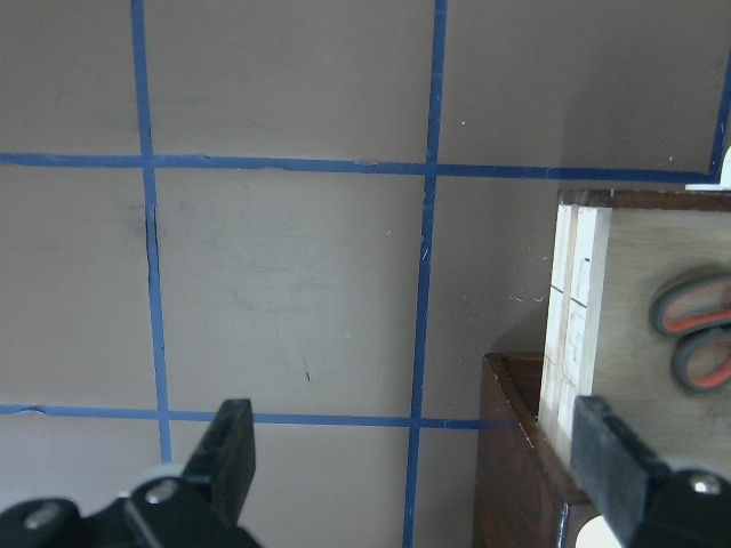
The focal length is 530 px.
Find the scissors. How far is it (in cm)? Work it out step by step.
Location: (689, 313)
Edge pixels: (690, 280), (690, 389)
Span in pixels = 389 - 280 = 109 px
Actual span ≈ 7.3 cm
Depth = focal length · actual span / span in pixels = 530 · 7.3 / 109 = 35.5 cm
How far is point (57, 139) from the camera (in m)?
0.44
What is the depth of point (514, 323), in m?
0.48
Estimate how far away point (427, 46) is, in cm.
42.5
